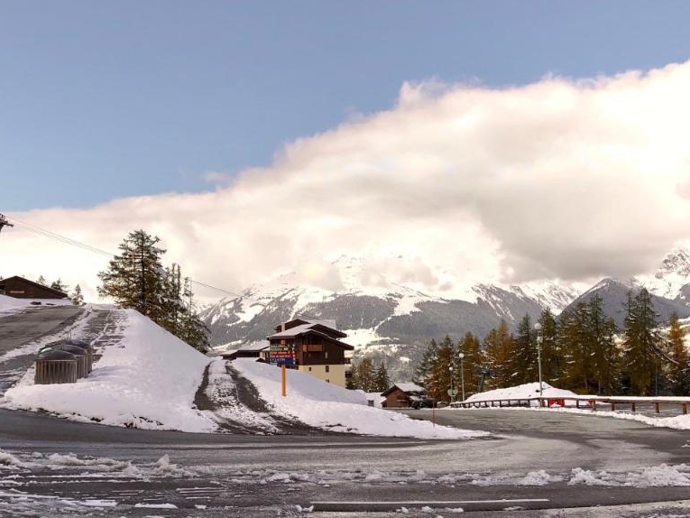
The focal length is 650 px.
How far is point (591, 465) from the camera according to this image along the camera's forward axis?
1316cm

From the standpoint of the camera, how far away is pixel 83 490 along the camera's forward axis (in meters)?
8.50

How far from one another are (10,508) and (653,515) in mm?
7763

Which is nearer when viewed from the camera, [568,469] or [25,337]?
[568,469]

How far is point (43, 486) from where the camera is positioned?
28.2 ft

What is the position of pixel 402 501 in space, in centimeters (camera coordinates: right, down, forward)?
(76, 327, 869)

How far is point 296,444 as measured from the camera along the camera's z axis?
15802 mm

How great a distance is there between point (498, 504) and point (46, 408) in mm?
14665

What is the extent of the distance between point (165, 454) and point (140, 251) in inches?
2549

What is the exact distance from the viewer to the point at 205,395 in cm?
2615

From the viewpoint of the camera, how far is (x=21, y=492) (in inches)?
320

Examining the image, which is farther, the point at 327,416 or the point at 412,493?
the point at 327,416

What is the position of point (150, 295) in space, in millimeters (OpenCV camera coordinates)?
(-22818, 4327, 73853)

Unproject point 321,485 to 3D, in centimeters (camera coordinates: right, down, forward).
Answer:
(-37, 346, 975)

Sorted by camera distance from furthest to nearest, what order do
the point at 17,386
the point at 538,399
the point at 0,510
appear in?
1. the point at 538,399
2. the point at 17,386
3. the point at 0,510

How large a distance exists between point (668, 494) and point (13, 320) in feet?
148

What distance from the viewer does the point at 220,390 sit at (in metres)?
27.8

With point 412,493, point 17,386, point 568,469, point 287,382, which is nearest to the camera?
point 412,493

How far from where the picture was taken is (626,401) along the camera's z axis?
133 ft

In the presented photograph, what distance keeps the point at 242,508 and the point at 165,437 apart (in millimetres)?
8783

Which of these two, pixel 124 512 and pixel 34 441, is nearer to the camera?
pixel 124 512

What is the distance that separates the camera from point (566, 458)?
14257 millimetres

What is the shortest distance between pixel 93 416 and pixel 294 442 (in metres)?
6.26
